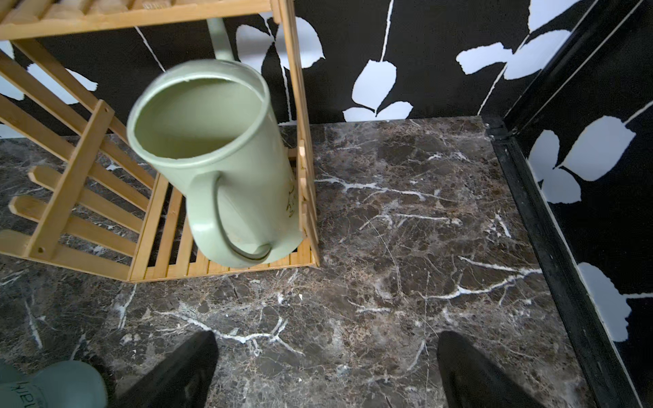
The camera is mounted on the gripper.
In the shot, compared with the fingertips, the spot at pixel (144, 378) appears lower.
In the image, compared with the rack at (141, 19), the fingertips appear lower.
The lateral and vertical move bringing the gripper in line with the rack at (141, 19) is 0.128m left and 0.127m up.
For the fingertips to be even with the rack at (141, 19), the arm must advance 0.133m.
